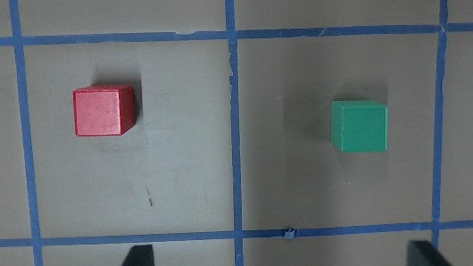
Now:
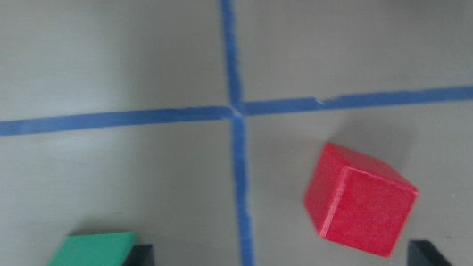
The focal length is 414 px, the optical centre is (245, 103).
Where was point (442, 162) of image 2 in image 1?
out of view
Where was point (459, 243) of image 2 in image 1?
out of view
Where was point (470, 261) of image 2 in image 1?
out of view
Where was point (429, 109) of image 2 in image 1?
out of view
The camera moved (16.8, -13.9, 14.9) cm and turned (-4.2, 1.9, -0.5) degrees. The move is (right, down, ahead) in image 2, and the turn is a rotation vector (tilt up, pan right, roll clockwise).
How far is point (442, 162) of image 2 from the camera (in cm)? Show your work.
In image 1: out of view, so can't triangulate
Depth by eye ≈ 33.8 cm
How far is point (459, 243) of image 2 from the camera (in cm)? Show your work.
In image 1: out of view, so can't triangulate
Depth by eye ≈ 35.5 cm
